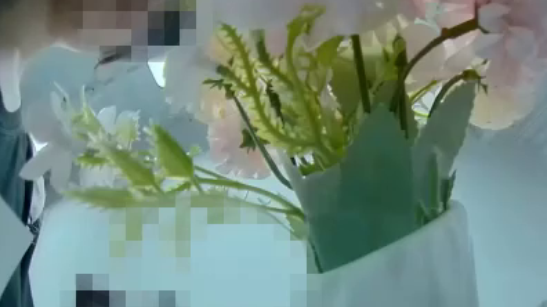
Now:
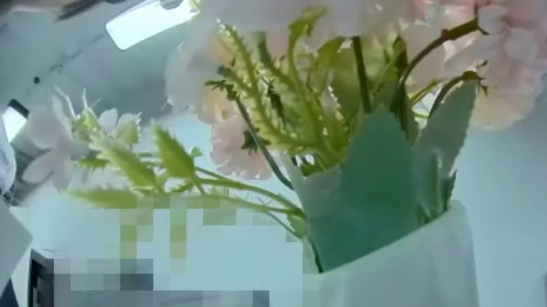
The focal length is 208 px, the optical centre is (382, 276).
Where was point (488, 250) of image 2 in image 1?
[486, 282]
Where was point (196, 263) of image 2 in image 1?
[208, 293]
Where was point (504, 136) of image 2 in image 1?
[497, 173]
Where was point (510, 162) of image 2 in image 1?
[503, 198]
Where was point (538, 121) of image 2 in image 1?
[526, 156]
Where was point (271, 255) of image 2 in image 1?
[283, 288]
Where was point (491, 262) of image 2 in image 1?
[489, 292]
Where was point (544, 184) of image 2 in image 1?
[535, 216]
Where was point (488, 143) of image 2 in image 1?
[482, 181]
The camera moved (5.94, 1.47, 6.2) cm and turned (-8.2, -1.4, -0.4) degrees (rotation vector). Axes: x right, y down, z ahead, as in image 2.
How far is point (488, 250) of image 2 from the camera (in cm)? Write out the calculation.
Same point in image 1: (486, 282)
Lens distortion: too large to triangulate
Depth ≈ 103.4 cm
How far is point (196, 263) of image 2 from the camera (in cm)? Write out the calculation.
Same point in image 1: (208, 293)
Lens distortion: too large to triangulate
Depth ≈ 79.4 cm
